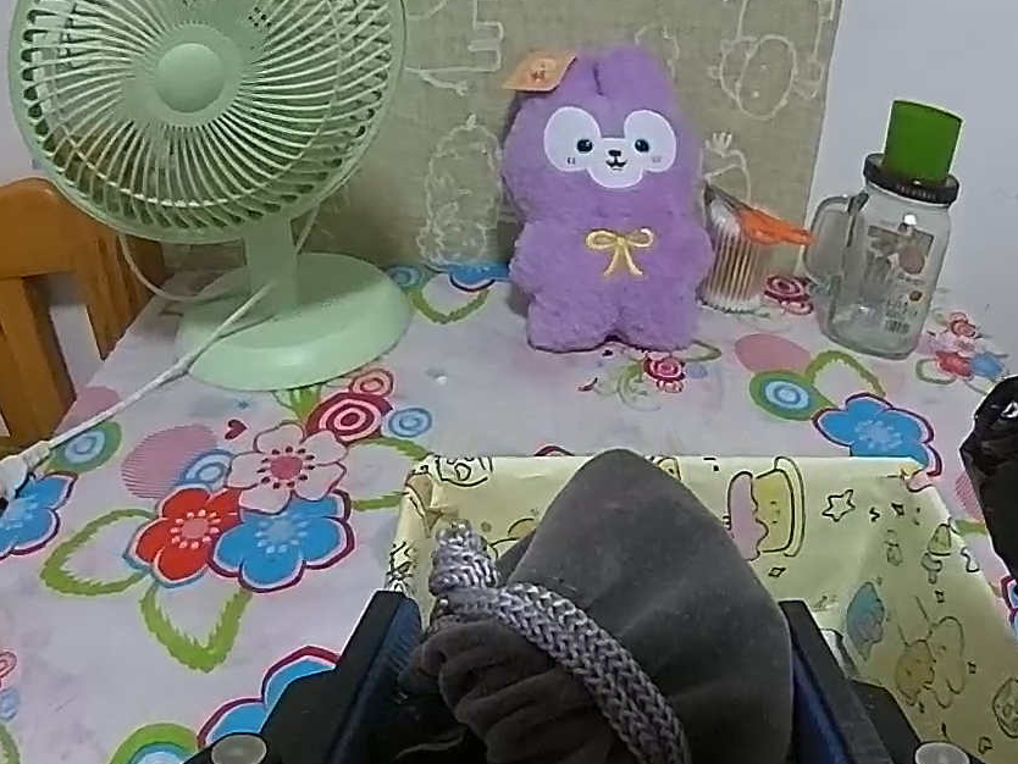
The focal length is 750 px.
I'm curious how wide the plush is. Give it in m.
0.128 meters.
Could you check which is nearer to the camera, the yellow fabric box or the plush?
The yellow fabric box.
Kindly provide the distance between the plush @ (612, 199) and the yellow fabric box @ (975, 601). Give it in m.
0.342 meters.
